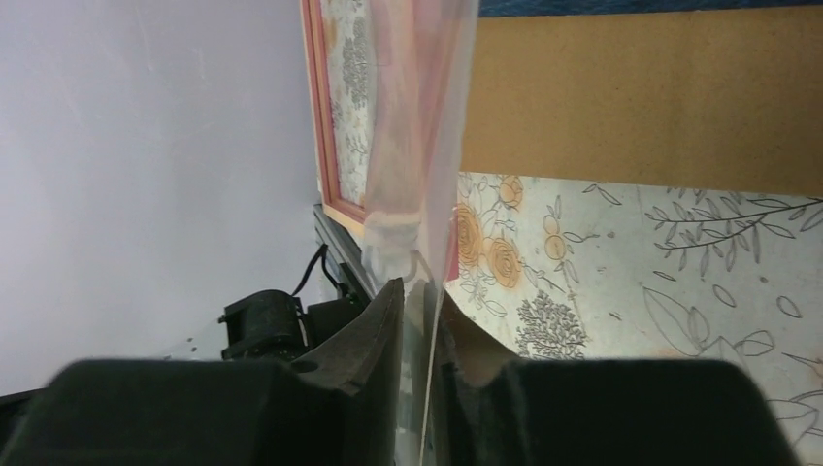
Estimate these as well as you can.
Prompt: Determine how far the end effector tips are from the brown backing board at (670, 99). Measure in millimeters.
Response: 100

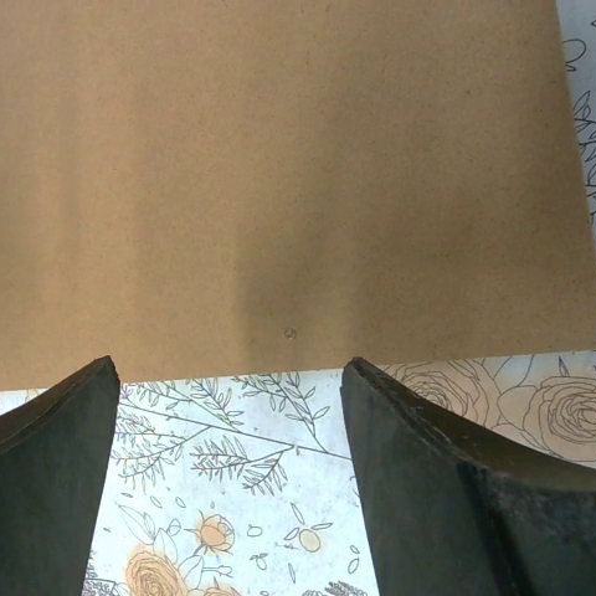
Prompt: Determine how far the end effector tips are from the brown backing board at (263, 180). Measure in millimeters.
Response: 85

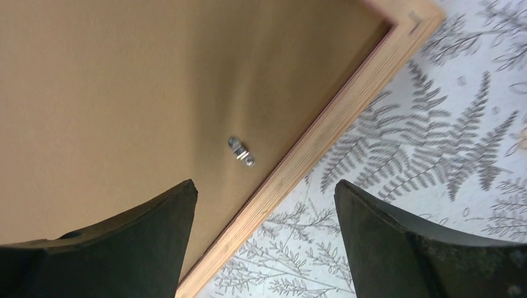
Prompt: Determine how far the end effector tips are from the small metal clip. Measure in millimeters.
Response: 40

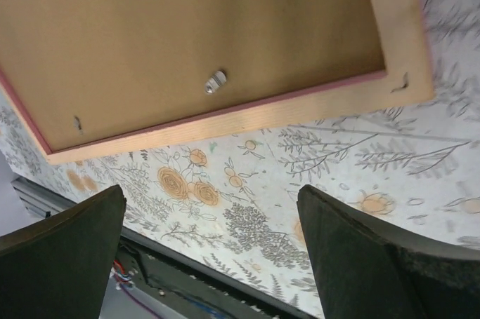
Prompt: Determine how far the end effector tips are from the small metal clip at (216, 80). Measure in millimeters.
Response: 86

